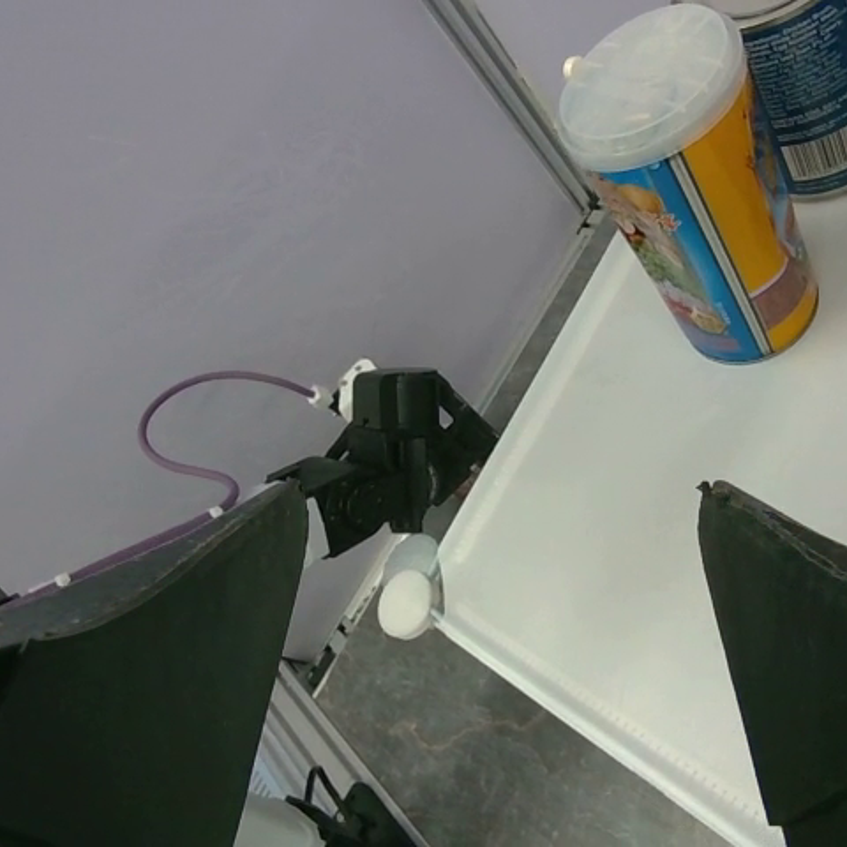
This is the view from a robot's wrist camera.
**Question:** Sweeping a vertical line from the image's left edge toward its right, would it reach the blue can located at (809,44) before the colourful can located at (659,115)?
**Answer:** No.

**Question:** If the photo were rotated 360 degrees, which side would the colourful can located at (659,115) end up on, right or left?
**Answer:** Right.

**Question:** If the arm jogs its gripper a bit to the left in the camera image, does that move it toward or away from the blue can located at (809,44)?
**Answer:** Away from.

